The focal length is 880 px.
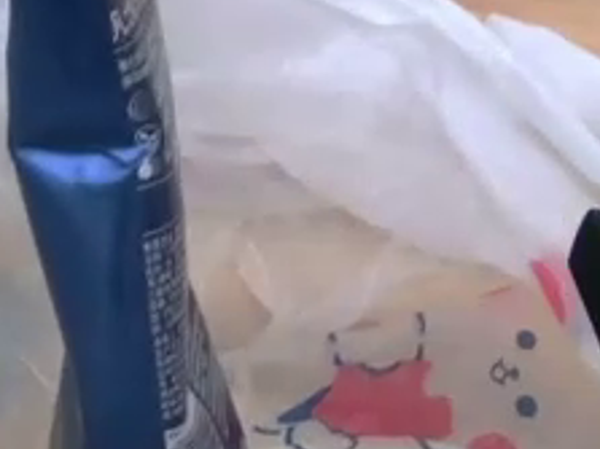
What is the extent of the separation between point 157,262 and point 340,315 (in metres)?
0.159

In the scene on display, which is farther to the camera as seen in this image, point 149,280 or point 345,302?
point 345,302

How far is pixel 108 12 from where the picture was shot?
140 mm

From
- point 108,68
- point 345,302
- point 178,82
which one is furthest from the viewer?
point 345,302

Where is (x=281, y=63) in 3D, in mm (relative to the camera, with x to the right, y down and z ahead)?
(-6, -48, 267)

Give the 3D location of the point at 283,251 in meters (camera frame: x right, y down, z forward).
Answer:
(-0.007, 0.010, 0.328)

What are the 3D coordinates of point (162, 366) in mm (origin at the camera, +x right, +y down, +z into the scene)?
(-29, 29, 179)

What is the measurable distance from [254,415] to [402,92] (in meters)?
0.115

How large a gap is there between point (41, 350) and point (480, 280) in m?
0.147

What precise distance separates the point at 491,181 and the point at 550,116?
0.025 metres

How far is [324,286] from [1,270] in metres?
0.116

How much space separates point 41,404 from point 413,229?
0.133m

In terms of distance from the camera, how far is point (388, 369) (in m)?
0.304

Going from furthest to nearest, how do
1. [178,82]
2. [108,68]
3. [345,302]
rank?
[345,302], [178,82], [108,68]

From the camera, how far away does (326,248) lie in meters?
0.322

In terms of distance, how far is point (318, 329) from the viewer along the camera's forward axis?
318 mm

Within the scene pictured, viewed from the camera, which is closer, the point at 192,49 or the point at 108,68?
the point at 108,68

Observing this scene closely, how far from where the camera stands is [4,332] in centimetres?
27.7

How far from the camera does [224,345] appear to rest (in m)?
0.319

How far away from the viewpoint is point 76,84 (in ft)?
0.478

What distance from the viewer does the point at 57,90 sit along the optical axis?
14.6cm

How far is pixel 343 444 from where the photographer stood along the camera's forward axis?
0.285m
